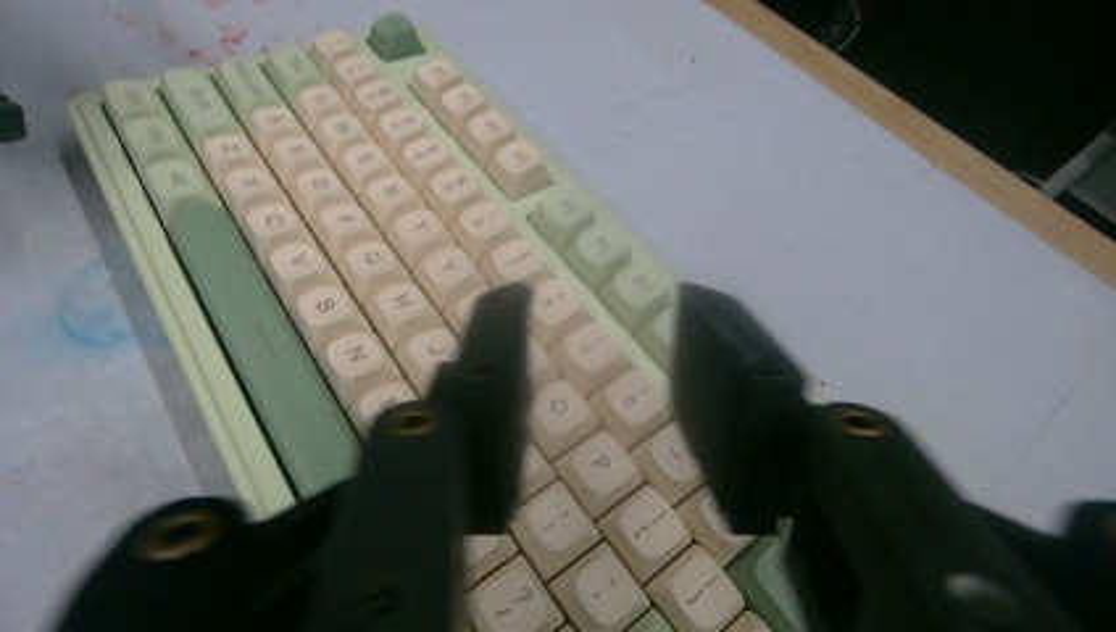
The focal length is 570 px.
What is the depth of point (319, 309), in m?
0.161
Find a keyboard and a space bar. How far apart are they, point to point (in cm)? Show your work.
Keyboard: pixel (335, 190), depth ≈ 18.9 cm
Space bar: pixel (301, 414), depth ≈ 14.3 cm
Gap across the image ≈ 6.7 cm
Depth gap = 18.9 - 14.3 = 4.6 cm
Distance = √(gap across the image² + depth gap²) = √(6.7² + 4.6²) = 8.1 cm
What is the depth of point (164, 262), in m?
0.170
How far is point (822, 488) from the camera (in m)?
0.065
